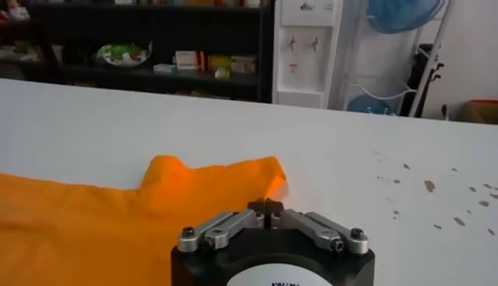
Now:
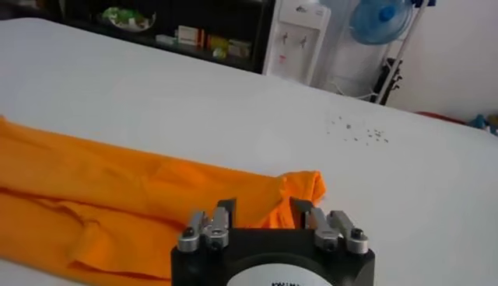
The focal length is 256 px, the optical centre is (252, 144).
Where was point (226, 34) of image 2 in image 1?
[227, 51]
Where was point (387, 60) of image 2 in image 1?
[419, 47]
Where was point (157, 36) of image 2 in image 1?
[154, 67]
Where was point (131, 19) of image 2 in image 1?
[125, 55]
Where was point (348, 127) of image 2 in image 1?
[429, 187]
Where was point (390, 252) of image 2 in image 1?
out of view
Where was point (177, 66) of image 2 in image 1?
[128, 112]
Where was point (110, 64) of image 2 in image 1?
[23, 127]
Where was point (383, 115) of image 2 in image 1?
[481, 144]
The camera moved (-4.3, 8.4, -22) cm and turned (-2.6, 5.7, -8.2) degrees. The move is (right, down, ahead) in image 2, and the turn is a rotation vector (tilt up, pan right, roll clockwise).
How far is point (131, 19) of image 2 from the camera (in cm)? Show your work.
Same point in image 1: (125, 55)
Lens distortion: small
Corrected for the turn = (125, 55) rotated by (2.6, -5.7, 8.2) degrees = (105, 16)
Disparity in x = 105 - 131 = -26 px
Pixels from centre = 105 - 252 = -147 px
Depth = (focal length * move right - pixels from centre * move ahead) / disparity = (256 * (-4.3) - (-147) * (-22)) / (-26) = (-1100.8 - 3234) / (-26) = -4334.8 / (-26) = 166.7 cm
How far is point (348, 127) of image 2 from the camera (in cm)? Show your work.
Same point in image 1: (429, 187)
Lens distortion: small
Corrected for the turn = (429, 187) rotated by (2.6, -5.7, 8.2) degrees = (386, 194)
Disparity in y = 194 - 127 = 67 px
Pixels from centre = 194 - 144 = 50 px
Depth = (focal length * move down - pixels from centre * move ahead) / disparity = (256 * 8.4 - 50 * (-22)) / 67 = (2150.4 - (-1100)) / 67 = 3250.4 / 67 = 48.5 cm
